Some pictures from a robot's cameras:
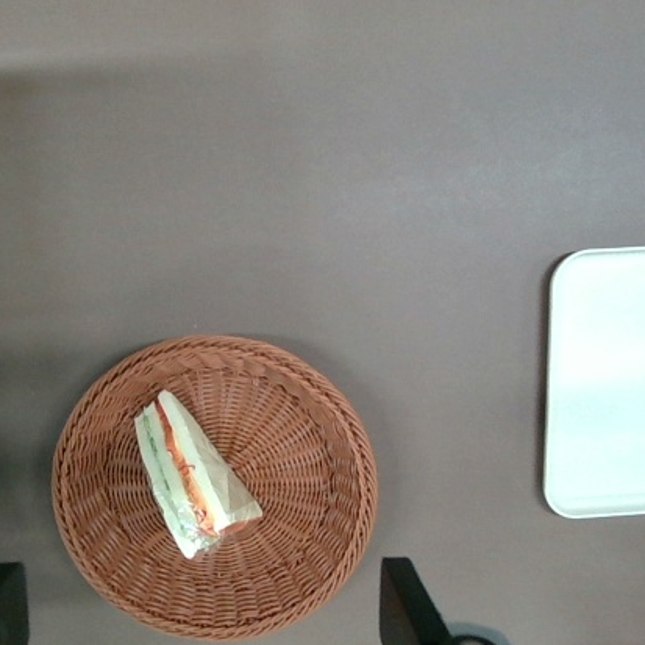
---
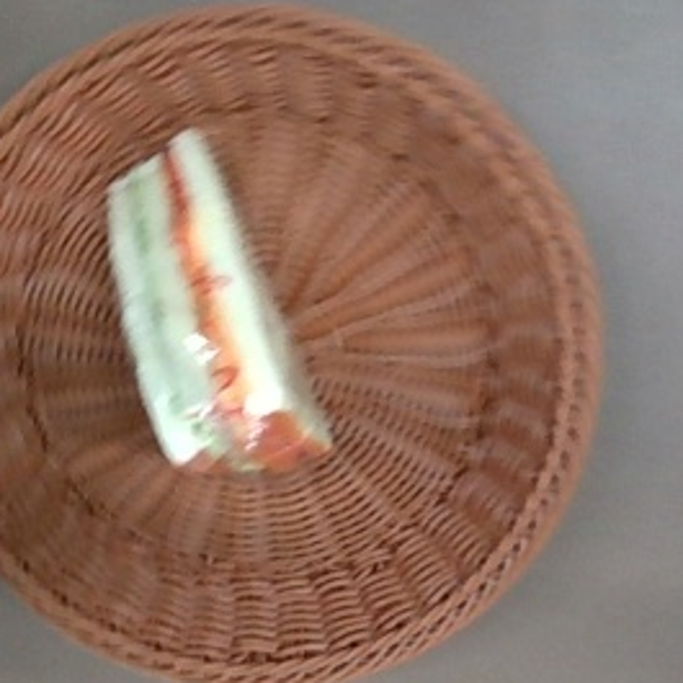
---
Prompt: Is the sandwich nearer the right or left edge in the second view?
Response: left

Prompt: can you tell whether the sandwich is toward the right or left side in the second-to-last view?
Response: left

